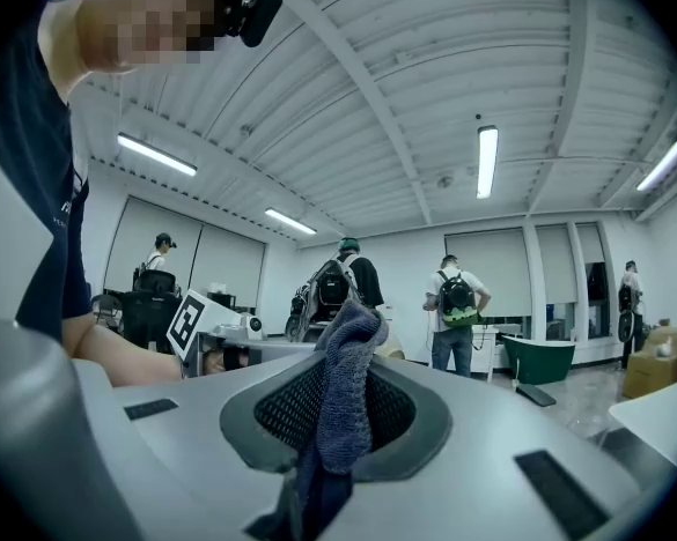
What is the range offset of the surface at (220, 221) behind the surface at (300, 163), in m? about 1.37 metres
Please tell me whether the surface at (435, 169) or the surface at (495, 305) is farther from the camera. the surface at (495, 305)
please estimate depth for the surface at (387, 173)
Give it in m. about 2.23 metres
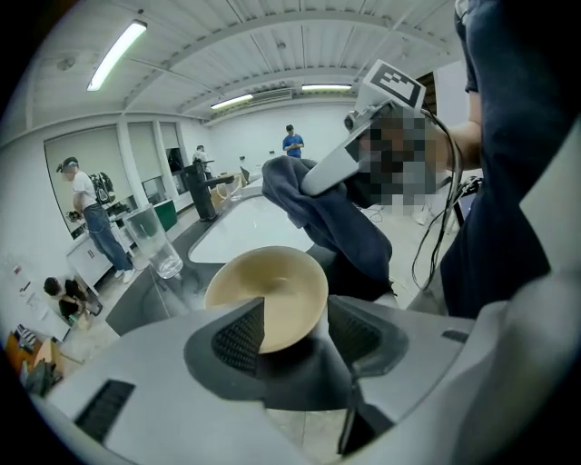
What is the range offset of the surface at (258, 233) behind the surface at (350, 162), in m? about 0.22 metres
Please tell me whether the surface at (196, 222) or the surface at (330, 267) is farther from the camera. the surface at (196, 222)
please estimate depth for the surface at (304, 150)
Give it in m. about 4.18 metres
